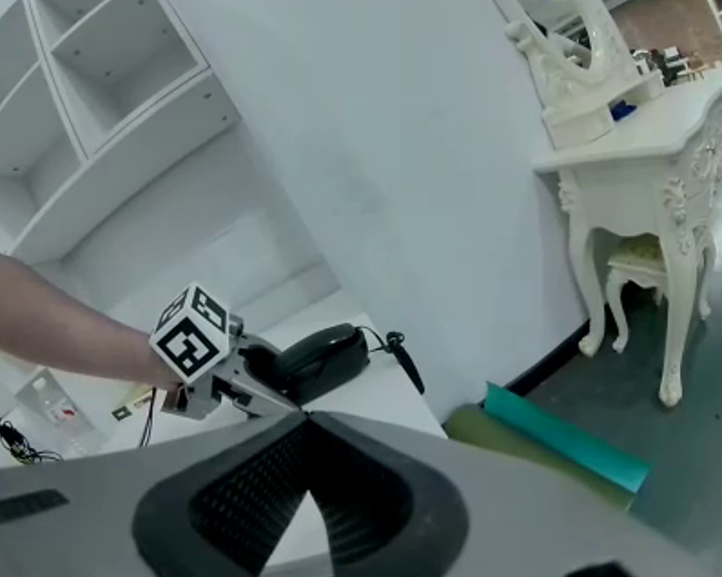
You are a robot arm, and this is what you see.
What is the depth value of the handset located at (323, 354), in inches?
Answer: I'd say 12.9 in.
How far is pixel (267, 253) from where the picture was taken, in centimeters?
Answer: Estimated at 65.7 cm.
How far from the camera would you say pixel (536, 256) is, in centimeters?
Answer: I'd estimate 82.3 cm.
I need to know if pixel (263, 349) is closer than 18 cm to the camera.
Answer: no
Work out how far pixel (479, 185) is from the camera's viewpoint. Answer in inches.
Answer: Around 28.4 in.
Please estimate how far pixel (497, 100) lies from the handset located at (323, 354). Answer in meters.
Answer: Straight line: 0.835 m.
